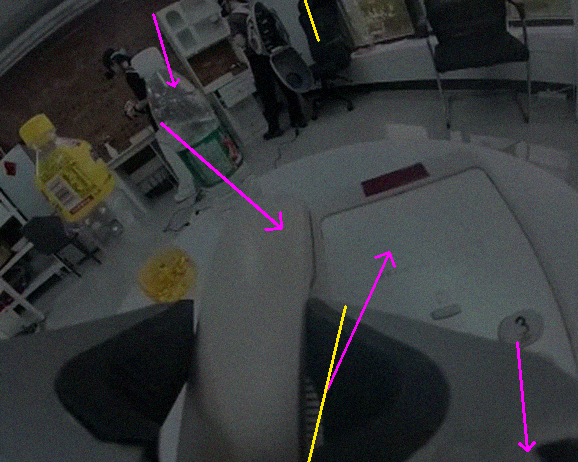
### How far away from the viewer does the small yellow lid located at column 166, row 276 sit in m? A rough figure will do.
0.2

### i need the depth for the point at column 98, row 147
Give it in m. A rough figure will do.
2.3

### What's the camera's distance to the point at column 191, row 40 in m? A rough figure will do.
2.1

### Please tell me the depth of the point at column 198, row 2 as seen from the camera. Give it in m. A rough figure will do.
1.9

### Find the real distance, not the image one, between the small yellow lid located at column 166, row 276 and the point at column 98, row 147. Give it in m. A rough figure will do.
3.3

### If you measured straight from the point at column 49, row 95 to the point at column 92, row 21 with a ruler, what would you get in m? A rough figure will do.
1.1

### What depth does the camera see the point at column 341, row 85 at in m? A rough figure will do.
2.5

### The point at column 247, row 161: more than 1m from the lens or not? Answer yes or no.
Yes

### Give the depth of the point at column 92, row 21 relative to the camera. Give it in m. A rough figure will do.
1.5

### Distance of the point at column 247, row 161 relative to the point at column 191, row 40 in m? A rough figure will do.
1.7

